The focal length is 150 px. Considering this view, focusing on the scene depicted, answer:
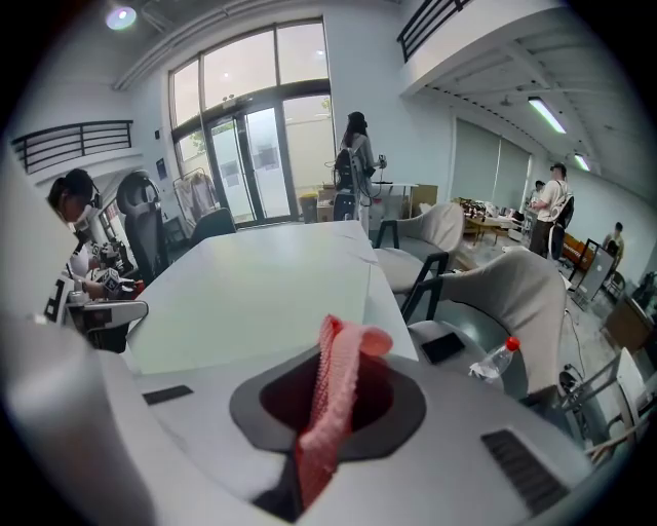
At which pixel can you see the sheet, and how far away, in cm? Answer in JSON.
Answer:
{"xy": [257, 299], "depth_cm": 26.4}

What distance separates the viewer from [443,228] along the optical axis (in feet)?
2.58

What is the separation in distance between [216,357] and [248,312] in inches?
3.42

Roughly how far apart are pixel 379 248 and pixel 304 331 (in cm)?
100.4

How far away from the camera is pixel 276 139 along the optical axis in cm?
234.7

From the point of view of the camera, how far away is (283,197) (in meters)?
3.00

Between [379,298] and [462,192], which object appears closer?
[379,298]

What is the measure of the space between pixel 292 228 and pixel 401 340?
515 millimetres

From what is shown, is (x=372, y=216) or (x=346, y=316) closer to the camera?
(x=346, y=316)

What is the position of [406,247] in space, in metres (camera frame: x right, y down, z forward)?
(1.124, -0.318, 2.217)

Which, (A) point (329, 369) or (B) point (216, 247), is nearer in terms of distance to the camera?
(A) point (329, 369)

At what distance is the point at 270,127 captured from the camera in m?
2.21

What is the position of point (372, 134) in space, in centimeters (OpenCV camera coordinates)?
(69.9, -233.3, 216.5)

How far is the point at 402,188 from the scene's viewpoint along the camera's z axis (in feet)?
8.06

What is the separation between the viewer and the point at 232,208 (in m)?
3.00

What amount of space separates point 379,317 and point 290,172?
3293mm

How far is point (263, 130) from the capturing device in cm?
222.8

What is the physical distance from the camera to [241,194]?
2864 mm

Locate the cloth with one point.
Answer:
[338,380]
